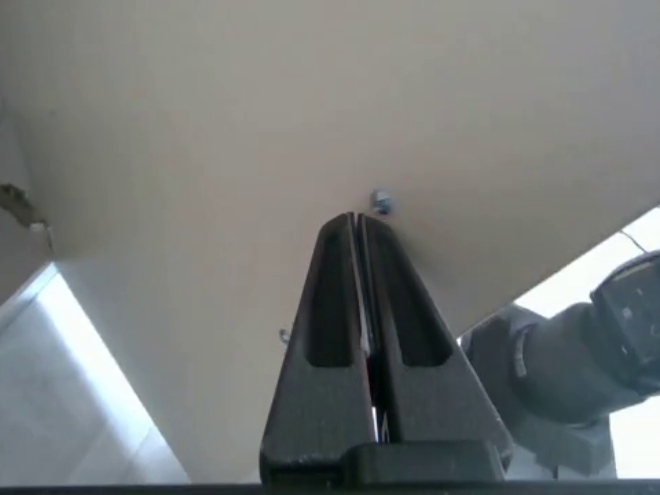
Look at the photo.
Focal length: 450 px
**Question:** At what distance from the camera does the surface at (22, 351) appear, in m?
**Answer:** About 0.575 m.

**Question:** Given the surface at (65, 301) and the surface at (7, 169), return the one farther from the camera.
**Answer:** The surface at (65, 301).

**Question:** Report the depth value at the surface at (61, 303). Report lengths in m.
**Answer:** About 0.625 m.

**Question:** I'd like to know the distance between the surface at (26, 189) and the surface at (22, 351). Report lengths in m.
**Answer:** About 0.227 m.

**Question:** Say which is more distant from the camera: the surface at (87, 391) or the surface at (26, 189).
**Answer:** The surface at (87, 391).

**Question:** what depth is the surface at (17, 378) at
Report lengths in m.
**Answer:** About 0.558 m.

